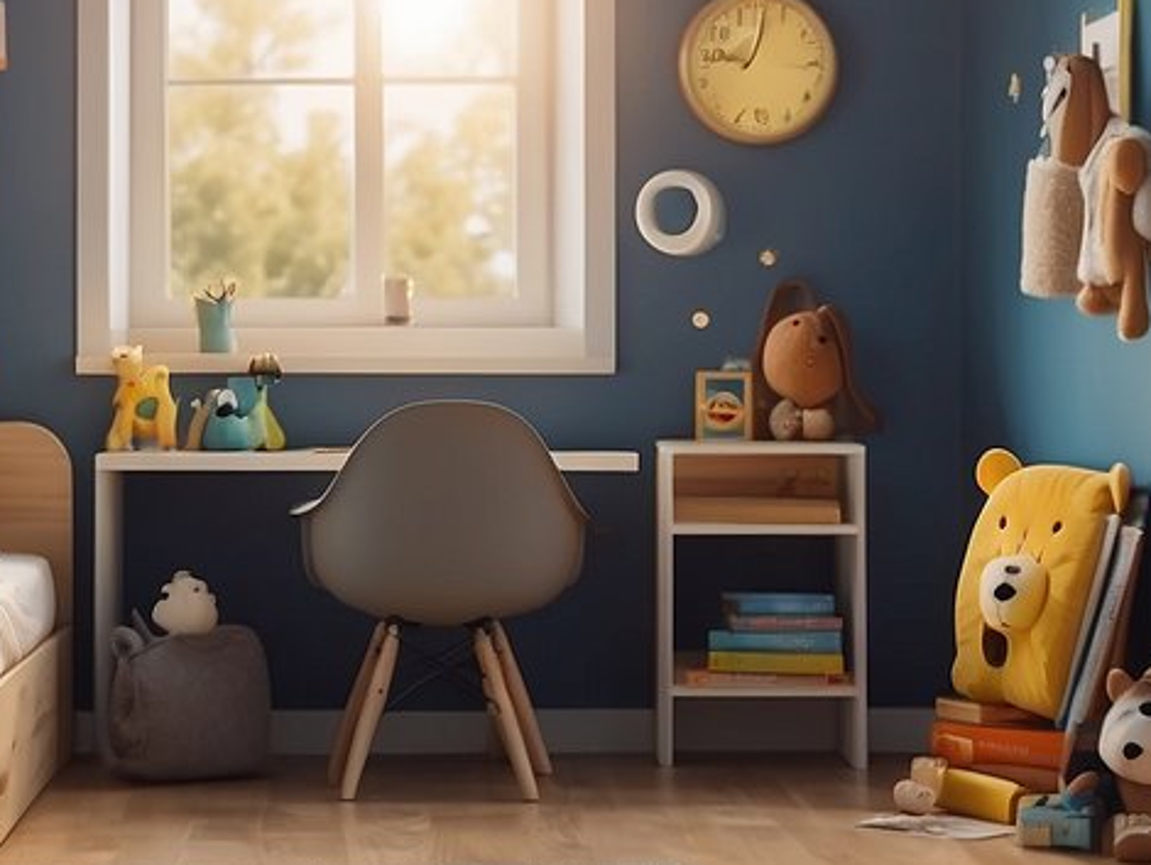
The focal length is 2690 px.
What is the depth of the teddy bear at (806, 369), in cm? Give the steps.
Opposite edges: (797, 279), (797, 440)
Real size ≈ 29.5 cm
Size in pixels = 440 - 279 = 161 px
Distance = focal length · real size / size in pixels = 2690 · 29.5 / 161 = 492.9 cm
